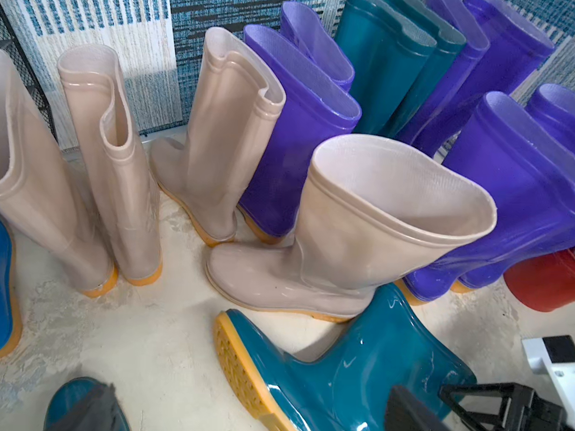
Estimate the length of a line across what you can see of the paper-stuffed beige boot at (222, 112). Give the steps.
True size ≈ 25.7 cm
Opposite edges: (186, 210), (247, 46)
Size in pixels = √((247 - 186)² + (210 - 46)²) = 175 px
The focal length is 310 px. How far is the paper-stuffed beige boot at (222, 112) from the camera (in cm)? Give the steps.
Distance from the camera = focal length × true size / size in pixels = 310 × 25.7 / 175 = 45.5 cm
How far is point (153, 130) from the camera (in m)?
0.66
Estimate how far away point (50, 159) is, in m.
0.30
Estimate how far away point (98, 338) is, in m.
0.43
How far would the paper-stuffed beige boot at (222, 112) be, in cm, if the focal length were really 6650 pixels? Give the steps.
Distance from the camera = focal length × true size / size in pixels = 6650 × 25.7 / 175 = 976.6 cm
